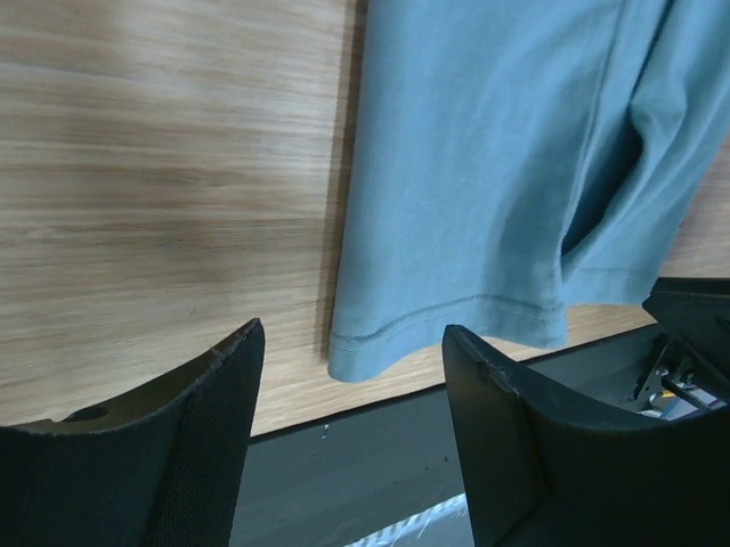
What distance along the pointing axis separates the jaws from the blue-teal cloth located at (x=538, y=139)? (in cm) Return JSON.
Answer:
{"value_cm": 8.7}
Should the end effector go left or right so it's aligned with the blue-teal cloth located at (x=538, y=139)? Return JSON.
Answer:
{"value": "right"}
